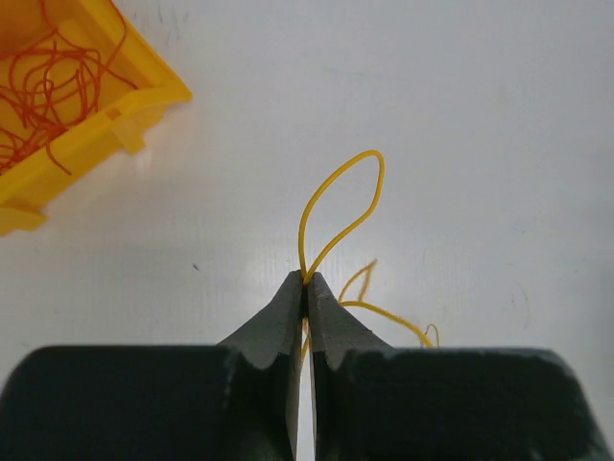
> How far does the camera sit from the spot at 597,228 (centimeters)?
It's about 38.3 cm away.
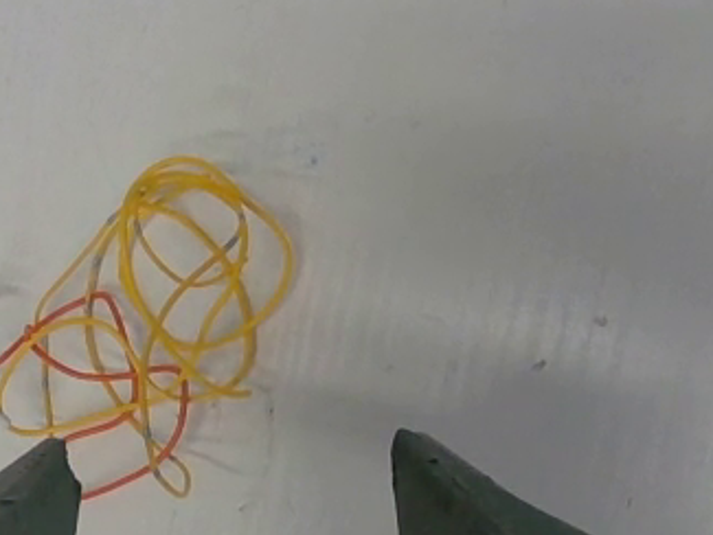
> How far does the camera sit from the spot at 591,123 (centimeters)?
It's about 20.6 cm away.
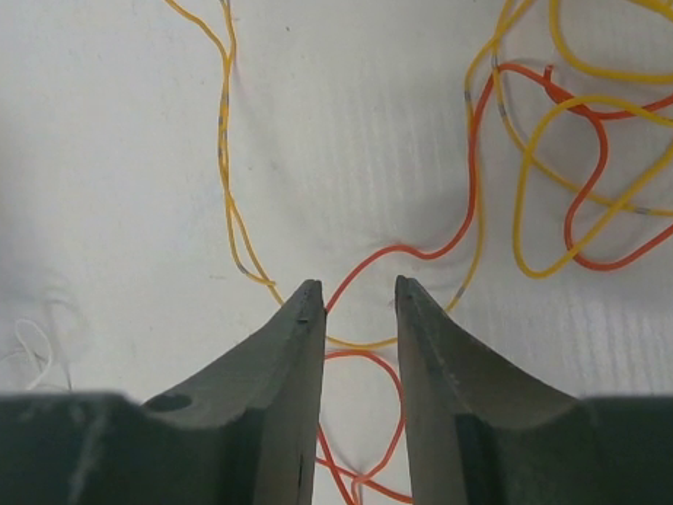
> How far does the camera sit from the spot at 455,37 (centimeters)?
It's about 16.1 cm away.
